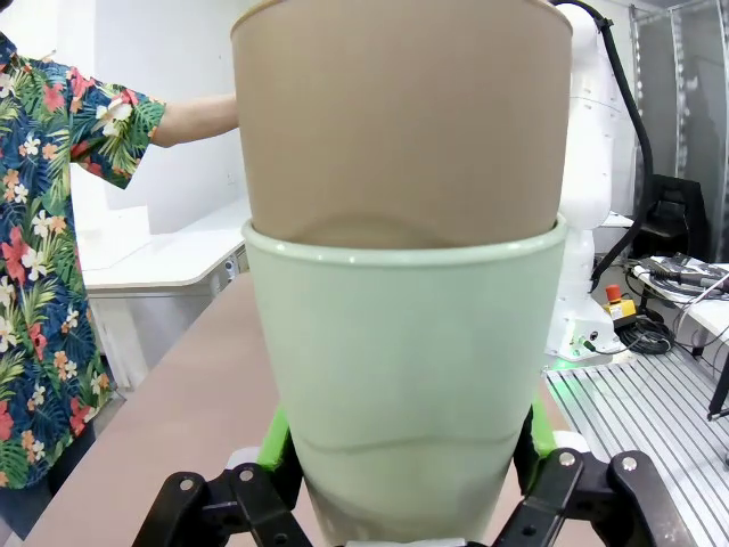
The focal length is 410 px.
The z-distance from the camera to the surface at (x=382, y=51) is 6 cm.
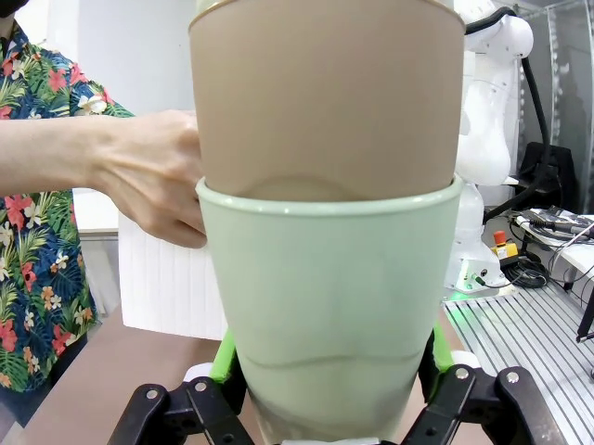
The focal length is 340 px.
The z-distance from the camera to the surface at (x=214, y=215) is 8 cm.
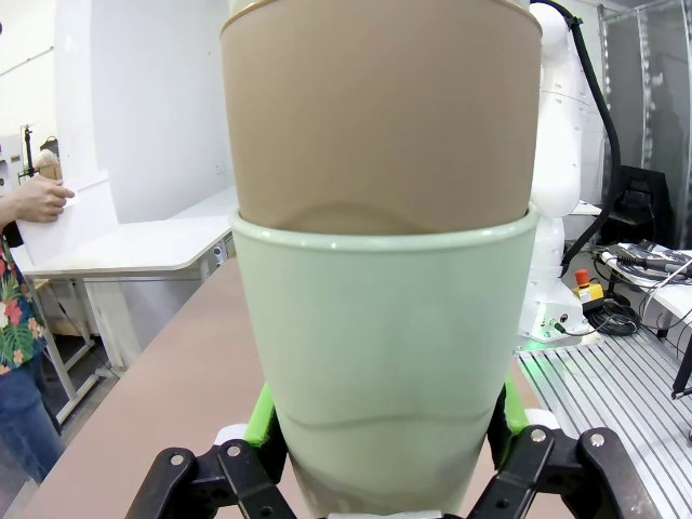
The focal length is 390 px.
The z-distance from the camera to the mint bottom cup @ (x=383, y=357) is 8 cm.
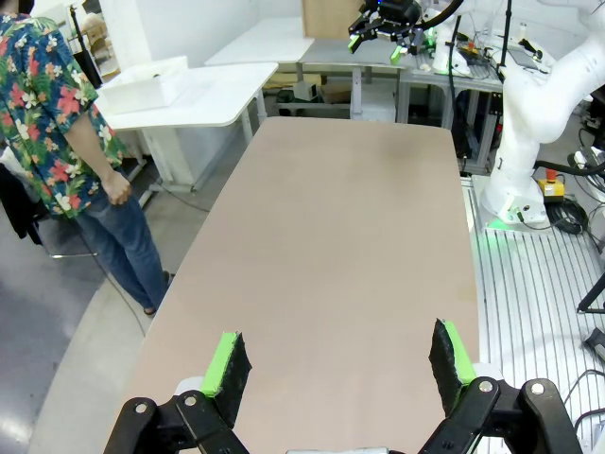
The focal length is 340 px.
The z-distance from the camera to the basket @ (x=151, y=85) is 123 cm.
